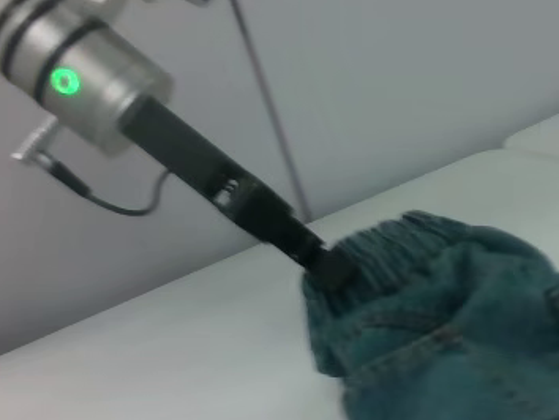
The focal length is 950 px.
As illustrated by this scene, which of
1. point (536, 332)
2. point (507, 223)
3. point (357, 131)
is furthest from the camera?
point (357, 131)

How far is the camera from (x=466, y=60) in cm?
86.9

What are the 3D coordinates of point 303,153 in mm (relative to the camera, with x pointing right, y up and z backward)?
(22, 50, -850)

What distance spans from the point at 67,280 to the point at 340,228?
233 mm

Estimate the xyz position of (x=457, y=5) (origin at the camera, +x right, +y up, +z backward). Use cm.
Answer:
(15.9, 18.4, -85.1)

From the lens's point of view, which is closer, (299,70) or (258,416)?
(258,416)

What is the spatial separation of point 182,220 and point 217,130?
8.4cm

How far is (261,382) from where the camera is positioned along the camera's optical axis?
0.587m

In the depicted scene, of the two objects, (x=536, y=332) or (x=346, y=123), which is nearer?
(x=536, y=332)

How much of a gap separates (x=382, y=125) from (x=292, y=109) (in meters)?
0.088

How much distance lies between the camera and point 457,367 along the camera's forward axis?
46.6 centimetres

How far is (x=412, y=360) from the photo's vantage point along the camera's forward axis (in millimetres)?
478

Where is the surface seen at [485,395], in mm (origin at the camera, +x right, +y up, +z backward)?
(97, -87, -441)

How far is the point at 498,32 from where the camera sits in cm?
87.1

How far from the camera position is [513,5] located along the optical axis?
86.7 centimetres

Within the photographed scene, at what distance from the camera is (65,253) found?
0.815m

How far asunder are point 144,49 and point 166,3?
0.041 m

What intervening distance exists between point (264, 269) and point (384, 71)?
20.9 centimetres

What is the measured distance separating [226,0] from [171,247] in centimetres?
21.4

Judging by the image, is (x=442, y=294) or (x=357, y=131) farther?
(x=357, y=131)

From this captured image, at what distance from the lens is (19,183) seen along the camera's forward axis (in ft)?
2.588

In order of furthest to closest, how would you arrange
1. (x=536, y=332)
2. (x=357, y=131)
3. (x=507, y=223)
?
(x=357, y=131), (x=507, y=223), (x=536, y=332)

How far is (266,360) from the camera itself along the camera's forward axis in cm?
61.7
